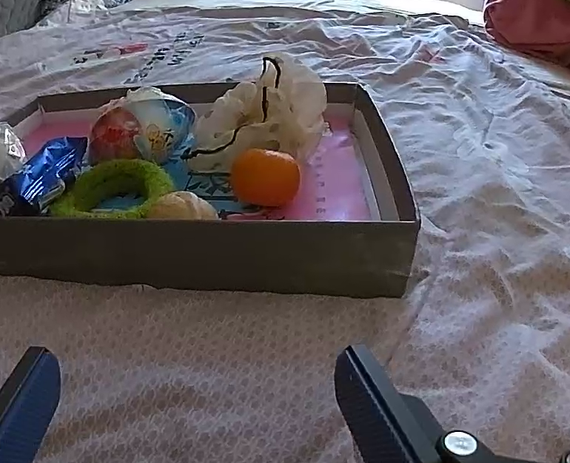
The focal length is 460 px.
Calculate the distance from the flat grey box @ (x=146, y=251) to the bed @ (x=205, y=417). (Unit: cm) Roughly is fine. Reply in plain English. Between the flat grey box @ (x=146, y=251) and the bed @ (x=205, y=417), the distance is 8 cm.
Compute the depth of the flat grey box @ (x=146, y=251) in camera coordinates. (Unit: cm) Roughly is fine. Reply in plain English. The depth of the flat grey box @ (x=146, y=251) is 19 cm.
Find the real distance, not the image one, between point (x=192, y=295) and point (x=213, y=288). (Unit: cm) Roughly is fine. Reply in plain English. The distance of point (x=192, y=295) from point (x=213, y=288) is about 1 cm.
Which sits in front relative to the camera, point (x=192, y=295) or the bed @ (x=205, y=417)? Reply in plain English. Between point (x=192, y=295) and the bed @ (x=205, y=417), the lens is nearest to the bed @ (x=205, y=417).
Estimate how far from the lens point (x=75, y=168) is. (Unit: cm) Roughly is fine. Reply in plain English. The estimated depth of point (x=75, y=168) from the camera is 23 cm.
Point (x=72, y=401) vs point (x=59, y=186): is the first one nearer the camera? True or false? True.
